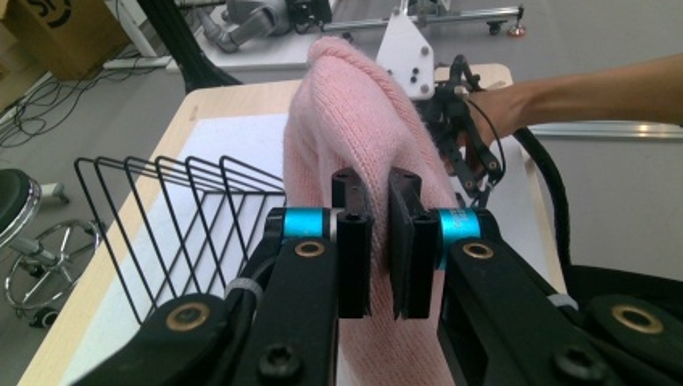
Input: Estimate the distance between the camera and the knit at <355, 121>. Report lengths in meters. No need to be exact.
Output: 0.12 metres
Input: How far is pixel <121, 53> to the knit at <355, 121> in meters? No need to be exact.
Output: 2.56 metres
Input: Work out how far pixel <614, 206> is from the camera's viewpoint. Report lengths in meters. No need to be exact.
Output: 1.03 metres
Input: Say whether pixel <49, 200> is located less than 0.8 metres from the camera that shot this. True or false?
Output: false
